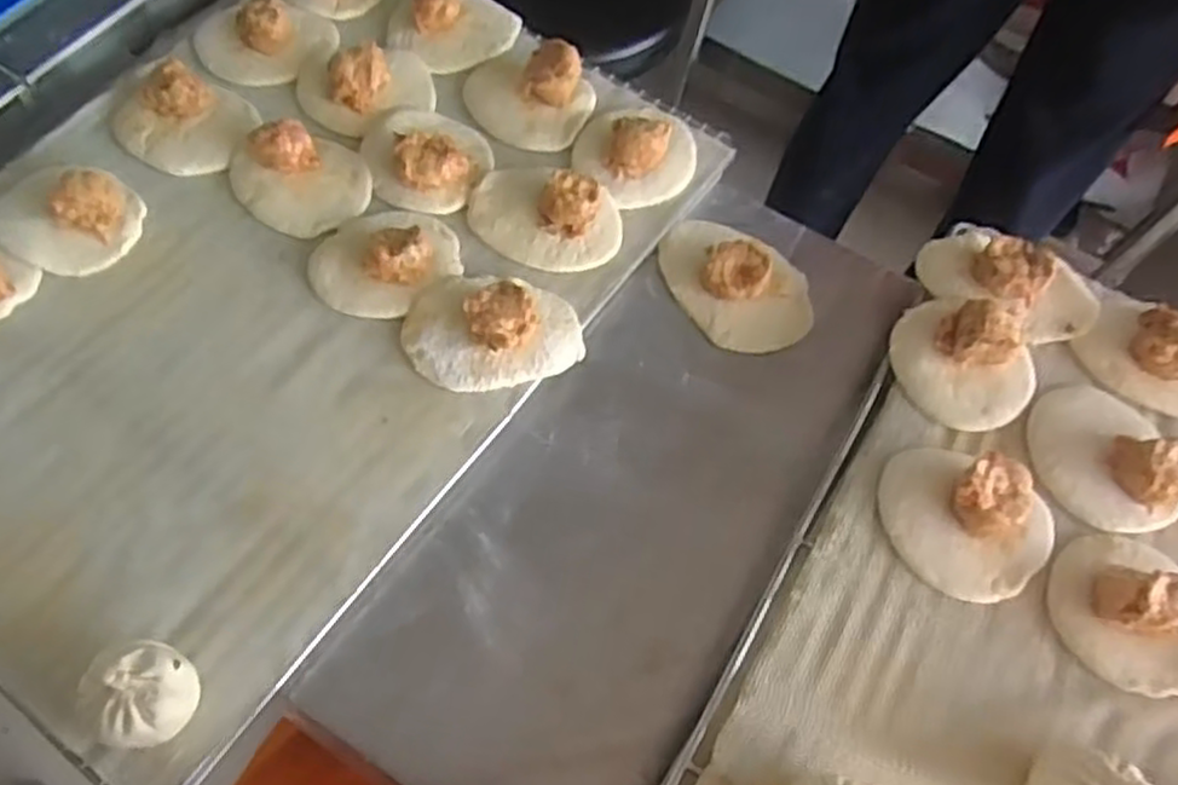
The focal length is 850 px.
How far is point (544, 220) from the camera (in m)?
0.56
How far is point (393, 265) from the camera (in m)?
0.54
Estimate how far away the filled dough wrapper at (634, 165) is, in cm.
60.4
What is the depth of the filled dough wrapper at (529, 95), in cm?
61.4
